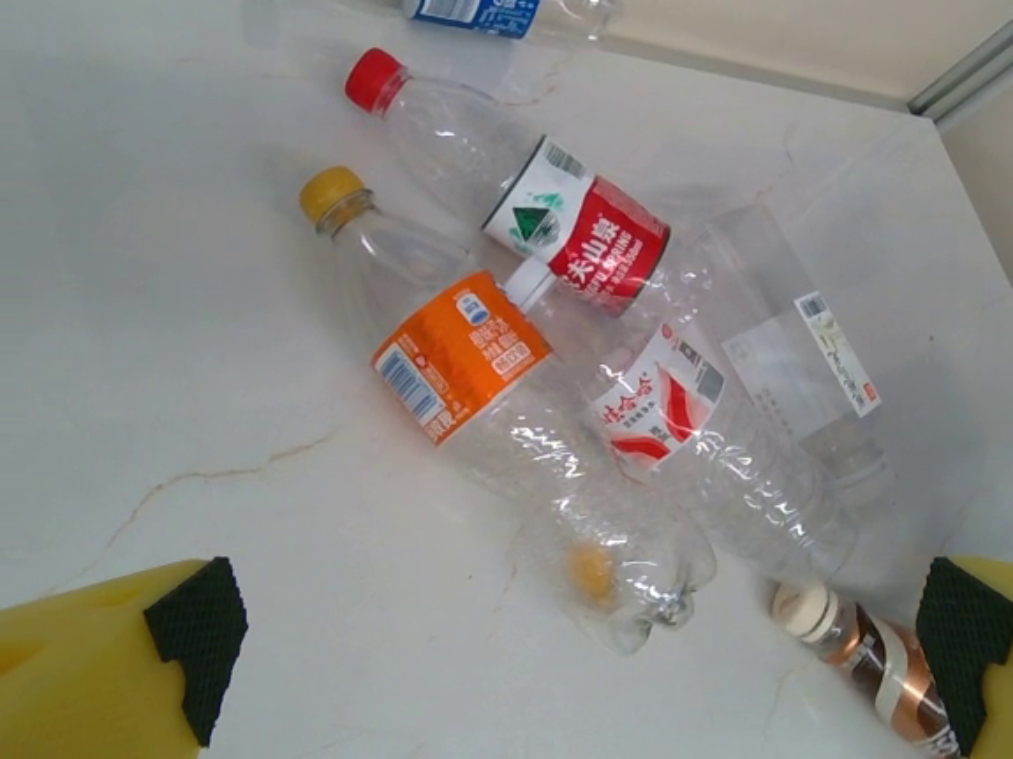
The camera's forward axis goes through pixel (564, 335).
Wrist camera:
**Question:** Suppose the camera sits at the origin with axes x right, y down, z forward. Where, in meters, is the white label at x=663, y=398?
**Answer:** (0.048, 0.031, 0.338)

